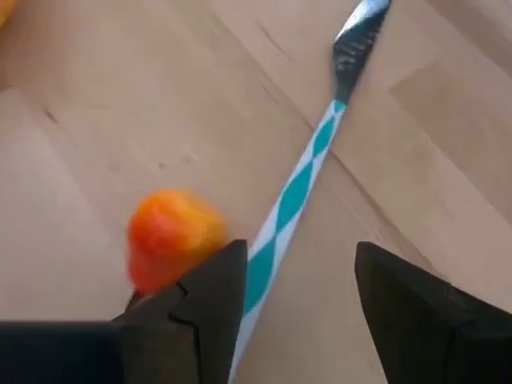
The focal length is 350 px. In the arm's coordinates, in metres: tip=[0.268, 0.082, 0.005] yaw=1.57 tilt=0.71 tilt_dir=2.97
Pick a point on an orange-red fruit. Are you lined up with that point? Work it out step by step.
Orange-red fruit: pixel (168, 240)
Where the gripper would land if it went straight down: (294, 263)
Offset right in the image ≈ -0.044 m
Offset up in the image ≈ 0.003 m
Image right, in the arm's axes = (cos(yaw), sin(yaw)) = (cos(1.57), sin(1.57)) = (0.001, 1.000)
Image up, in the arm's axes = (-sin(yaw), cos(yaw)) = (-1.000, 0.001)
Move = offset right * image right + offset up * image up = -0.044 * (0.001, 1.000) + 0.003 * (-1.000, 0.001) = (-0.003, -0.044) m
New position = tip + move = (0.268, 0.082) + (-0.003, -0.044) = (0.265, 0.038) m
Distance to move = sqrt((-0.003)^2 + (-0.044)^2) = 0.044 m
Lined up (within 0.02 m)? 0.044 >= 0.02, so no
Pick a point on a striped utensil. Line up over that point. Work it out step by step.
Striped utensil: pixel (294, 197)
Where the gripper would land if it went straight down: (294, 263)
Offset right in the image ≈ 0.001 m
Offset up in the image ≈ 0.027 m
Image right, in the arm's axes = (cos(yaw), sin(yaw)) = (cos(1.57), sin(1.57)) = (0.001, 1.000)
Image up, in the arm's axes = (-sin(yaw), cos(yaw)) = (-1.000, 0.001)
Move = offset right * image right + offset up * image up = 0.001 * (0.001, 1.000) + 0.027 * (-1.000, 0.001) = (-0.027, 0.001) m
New position = tip + move = (0.268, 0.082) + (-0.027, 0.001) = (0.241, 0.083) m
Distance to move = sqrt((-0.027)^2 + 0.001^2) = 0.027 m
Lined up already (within 0.02 m)? 0.027 >= 0.02, so no
